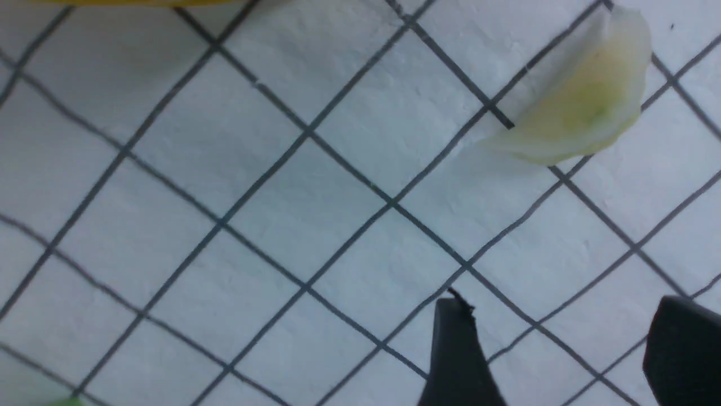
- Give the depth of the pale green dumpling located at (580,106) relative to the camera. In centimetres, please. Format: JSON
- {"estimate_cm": 17.7}
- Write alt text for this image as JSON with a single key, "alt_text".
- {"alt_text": "Close view of a pale half-moon-shaped item on a white surface with dark grid lines, with dark gripper tips at the lower right."}
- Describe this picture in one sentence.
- A pale, yellowish-green, half-moon-shaped item lies on a white surface with a dark grid pattern, with dark gripper fingers at the bottom right and part of a yellow object at the top left.
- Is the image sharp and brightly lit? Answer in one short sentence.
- No, it is rather dim and somewhat blurry, especially toward the edges.
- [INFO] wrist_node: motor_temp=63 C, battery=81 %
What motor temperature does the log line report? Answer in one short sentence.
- The log reports a motor temperature of 63 C.
